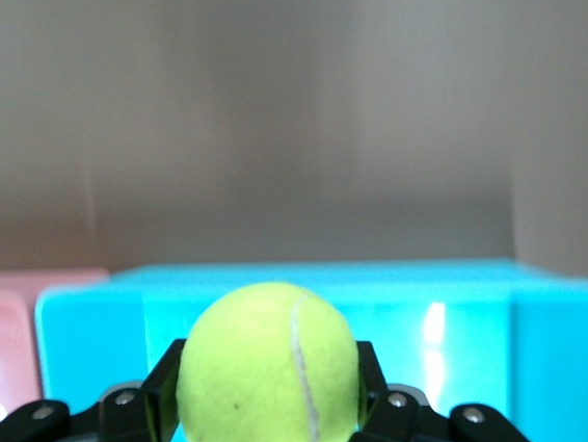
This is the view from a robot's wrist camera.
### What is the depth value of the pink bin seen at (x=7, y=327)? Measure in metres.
Roughly 0.364 m.

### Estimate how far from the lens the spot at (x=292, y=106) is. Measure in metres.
Estimated at 0.301 m.

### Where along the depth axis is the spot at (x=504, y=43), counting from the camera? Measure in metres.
Somewhere near 0.271 m.

